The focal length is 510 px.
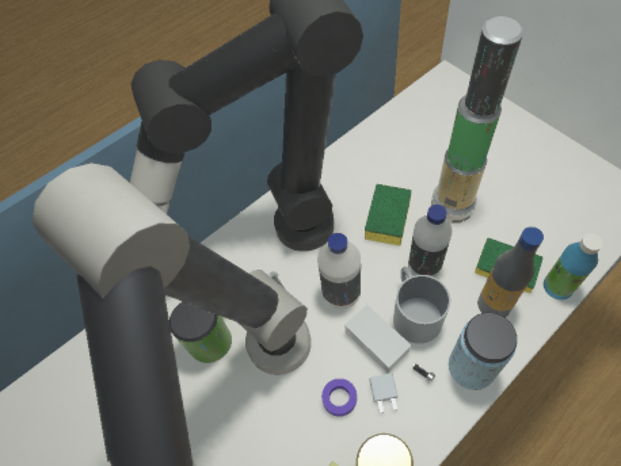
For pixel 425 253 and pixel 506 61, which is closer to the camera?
pixel 506 61

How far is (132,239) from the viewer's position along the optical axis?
38.7cm

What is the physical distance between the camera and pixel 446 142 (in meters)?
1.080

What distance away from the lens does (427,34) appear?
104.56 inches

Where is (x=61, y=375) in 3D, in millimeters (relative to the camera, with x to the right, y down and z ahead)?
(-413, 240, 878)

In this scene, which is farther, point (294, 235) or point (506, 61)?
point (294, 235)

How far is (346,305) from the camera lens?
0.884 meters

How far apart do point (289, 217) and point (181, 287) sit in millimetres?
386

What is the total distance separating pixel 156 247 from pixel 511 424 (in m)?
1.552

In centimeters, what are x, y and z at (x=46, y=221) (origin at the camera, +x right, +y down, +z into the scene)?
(-20.2, -0.8, 41.4)

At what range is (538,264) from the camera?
34.59 inches

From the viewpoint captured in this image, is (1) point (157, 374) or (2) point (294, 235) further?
(2) point (294, 235)

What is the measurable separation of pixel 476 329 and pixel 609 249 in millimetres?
401

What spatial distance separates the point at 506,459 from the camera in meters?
1.545

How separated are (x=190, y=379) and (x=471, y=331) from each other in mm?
464

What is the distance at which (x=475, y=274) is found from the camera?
909 millimetres

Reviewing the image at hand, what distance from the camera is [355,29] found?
2.016 ft
